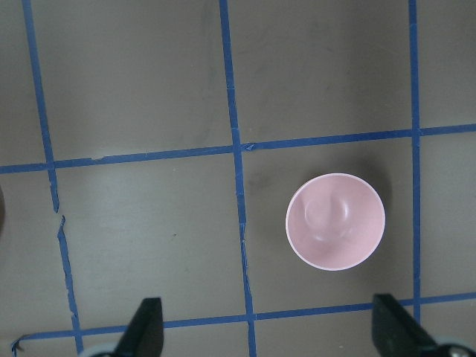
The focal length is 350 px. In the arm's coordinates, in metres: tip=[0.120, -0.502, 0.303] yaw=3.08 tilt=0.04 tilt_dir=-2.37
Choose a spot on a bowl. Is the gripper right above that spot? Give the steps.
Bowl: pixel (335, 220)
Going straight down, the gripper lands at: (244, 205)
Error right in the image: about 0.122 m
Error up in the image: about -0.024 m
Image right, in the arm's axes = (cos(yaw), sin(yaw)) = (cos(3.08), sin(3.08)) = (-0.998, 0.062)
Image up, in the arm's axes = (-sin(yaw), cos(yaw)) = (-0.062, -0.998)
Move = error right * image right + error up * image up = 0.122 * (-0.998, 0.062) + (-0.024) * (-0.062, -0.998) = (-0.120, 0.032) m
New position = tip + move = (0.120, -0.502) + (-0.120, 0.032) = (0.000, -0.470) m
Length of the move = sqrt((-0.120)^2 + 0.032^2) = 0.124 m
Lined up (within 0.02 m)? 0.124 >= 0.02, so no
